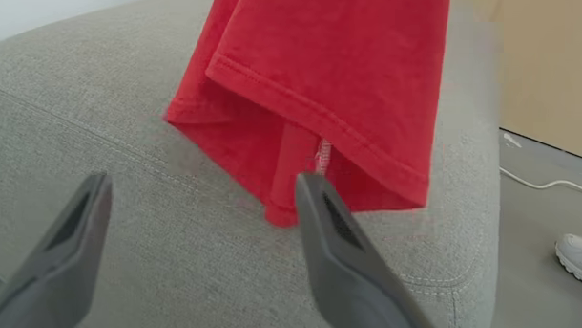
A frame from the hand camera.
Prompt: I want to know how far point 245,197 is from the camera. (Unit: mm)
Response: 367 millimetres, roughly.

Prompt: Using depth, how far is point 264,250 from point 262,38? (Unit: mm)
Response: Somewhere around 158 millimetres.

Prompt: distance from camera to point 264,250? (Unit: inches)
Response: Roughly 14.1 inches from the viewpoint.

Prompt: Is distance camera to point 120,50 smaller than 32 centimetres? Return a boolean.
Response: False

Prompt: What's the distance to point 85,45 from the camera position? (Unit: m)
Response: The depth is 0.455 metres.

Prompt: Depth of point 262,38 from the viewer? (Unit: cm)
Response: It's 28.8 centimetres away.

